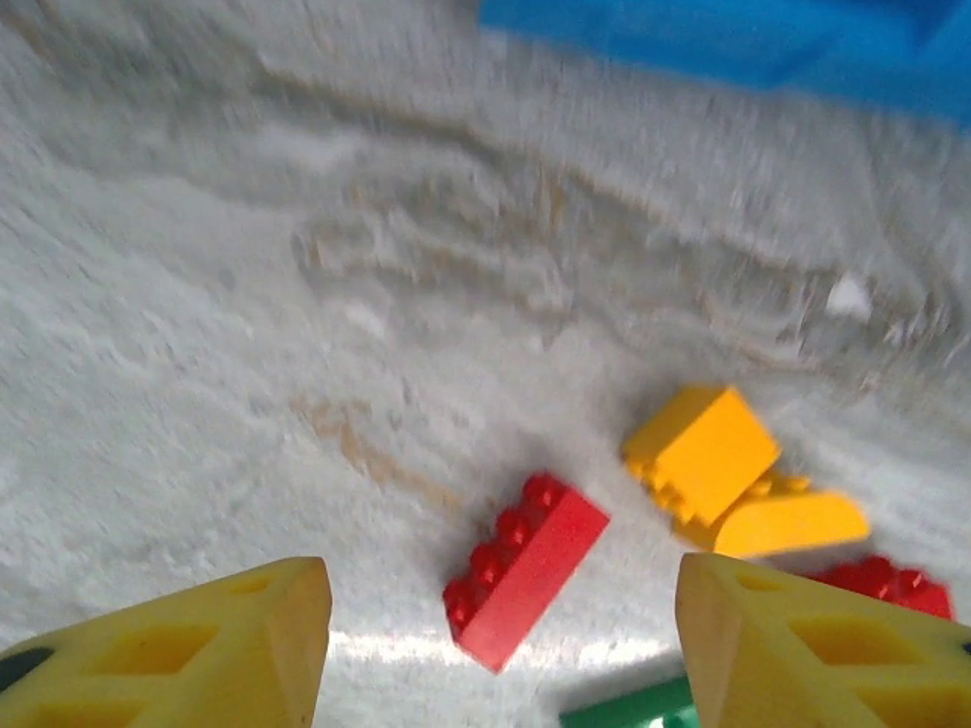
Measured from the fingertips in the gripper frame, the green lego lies 6cm right, 14cm down and 8cm forward.
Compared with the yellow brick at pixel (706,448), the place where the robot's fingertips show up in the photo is lower.
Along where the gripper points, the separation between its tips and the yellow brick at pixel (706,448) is 11cm.
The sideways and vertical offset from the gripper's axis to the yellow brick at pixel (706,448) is 7cm right and 4cm down.
